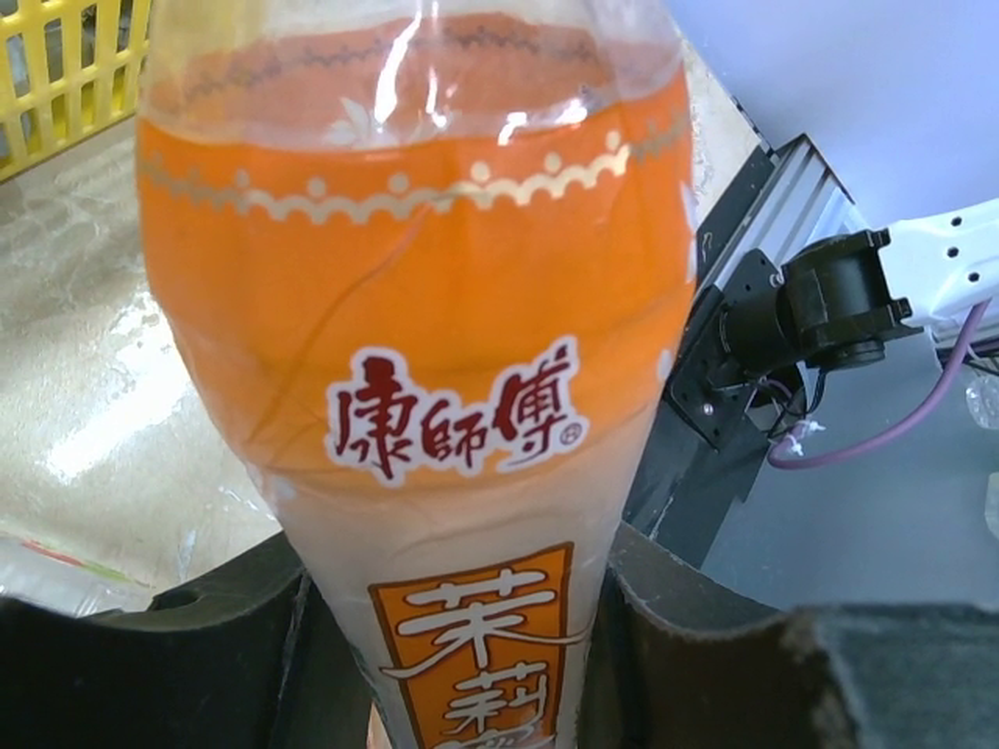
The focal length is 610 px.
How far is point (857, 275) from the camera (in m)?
0.388
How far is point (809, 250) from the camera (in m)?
0.411
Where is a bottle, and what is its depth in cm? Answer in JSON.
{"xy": [417, 206], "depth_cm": 4.4}
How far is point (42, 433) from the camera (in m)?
0.275
